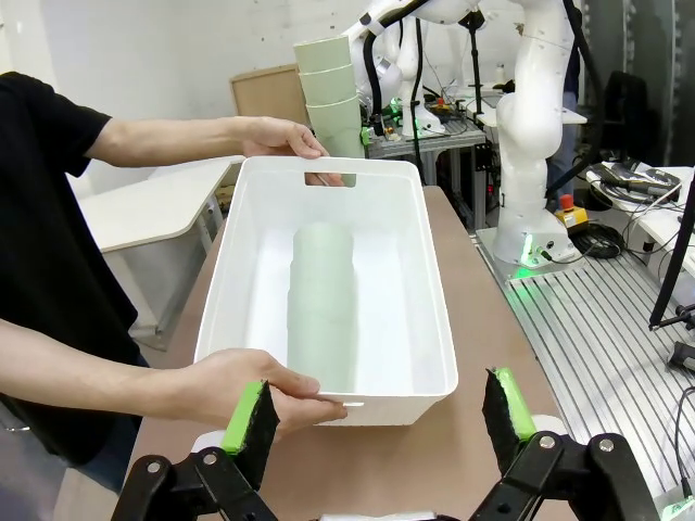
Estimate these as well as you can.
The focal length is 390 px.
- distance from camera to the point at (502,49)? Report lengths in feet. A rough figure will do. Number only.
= 9
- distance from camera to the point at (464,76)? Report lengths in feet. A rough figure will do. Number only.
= 9
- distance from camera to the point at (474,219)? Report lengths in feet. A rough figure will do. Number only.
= 7
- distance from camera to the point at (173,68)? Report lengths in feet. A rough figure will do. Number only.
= 9
